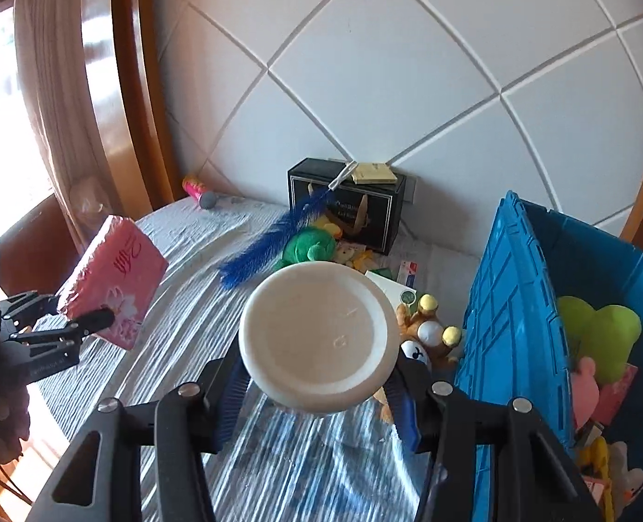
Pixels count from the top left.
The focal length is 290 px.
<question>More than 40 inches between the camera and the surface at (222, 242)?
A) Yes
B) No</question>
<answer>B</answer>
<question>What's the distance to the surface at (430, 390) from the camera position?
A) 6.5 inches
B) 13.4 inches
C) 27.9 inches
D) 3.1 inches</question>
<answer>D</answer>
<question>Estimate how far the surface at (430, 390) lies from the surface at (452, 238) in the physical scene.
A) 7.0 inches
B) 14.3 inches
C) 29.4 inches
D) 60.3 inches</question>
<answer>C</answer>
